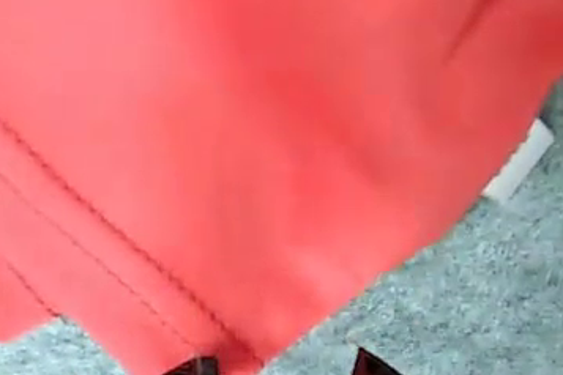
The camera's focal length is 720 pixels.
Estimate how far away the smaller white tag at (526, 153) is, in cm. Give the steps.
Physical size ≈ 1.5 cm
Edges: (493, 199), (546, 127)
Apparent size = √((546 - 493)² + (199 - 127)²) = 89 px
Distance = focal length · physical size / apparent size = 720 · 1.5 / 89 = 12.1 cm
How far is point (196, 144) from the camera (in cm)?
12.5
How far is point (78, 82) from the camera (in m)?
0.118
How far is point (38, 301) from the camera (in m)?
0.141
